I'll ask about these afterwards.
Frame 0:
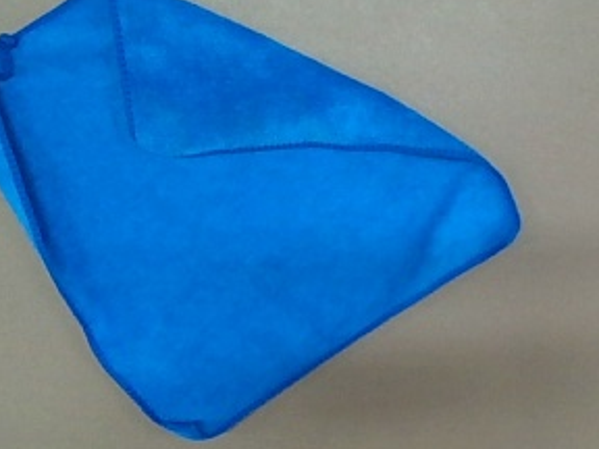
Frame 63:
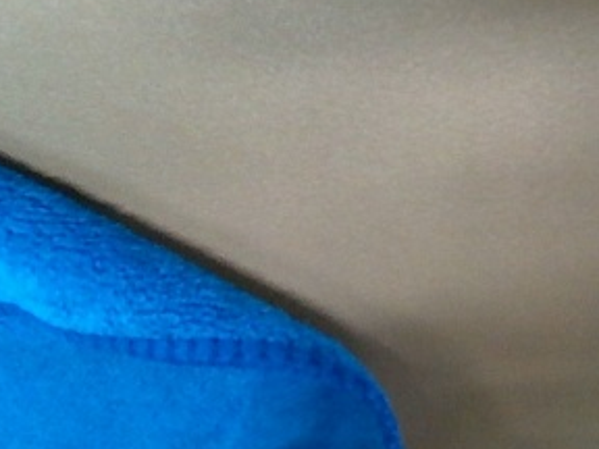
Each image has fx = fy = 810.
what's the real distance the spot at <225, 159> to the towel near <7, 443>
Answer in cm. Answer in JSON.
{"answer_cm": 9.6}

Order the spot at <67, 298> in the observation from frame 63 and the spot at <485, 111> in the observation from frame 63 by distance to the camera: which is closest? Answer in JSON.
{"answer": "spot at <485, 111> in the observation from frame 63"}

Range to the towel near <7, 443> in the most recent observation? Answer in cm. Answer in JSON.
{"answer_cm": 19.2}

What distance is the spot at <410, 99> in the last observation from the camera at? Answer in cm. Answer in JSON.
{"answer_cm": 12.3}

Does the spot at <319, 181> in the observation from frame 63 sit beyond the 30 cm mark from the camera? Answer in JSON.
{"answer": false}

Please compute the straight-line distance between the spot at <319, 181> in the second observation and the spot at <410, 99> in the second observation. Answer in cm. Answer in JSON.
{"answer_cm": 2.2}

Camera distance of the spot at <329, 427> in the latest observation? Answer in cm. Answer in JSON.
{"answer_cm": 15.5}

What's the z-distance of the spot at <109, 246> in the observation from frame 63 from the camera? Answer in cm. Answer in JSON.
{"answer_cm": 14.7}

